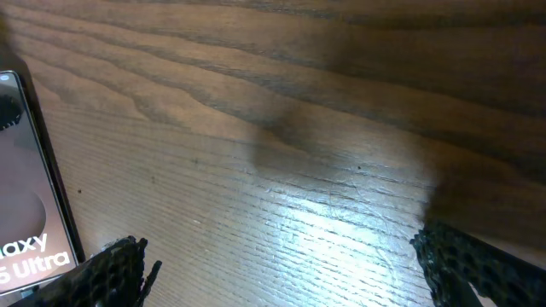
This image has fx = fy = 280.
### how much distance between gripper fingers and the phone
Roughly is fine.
Around 22 centimeters, I'd say.

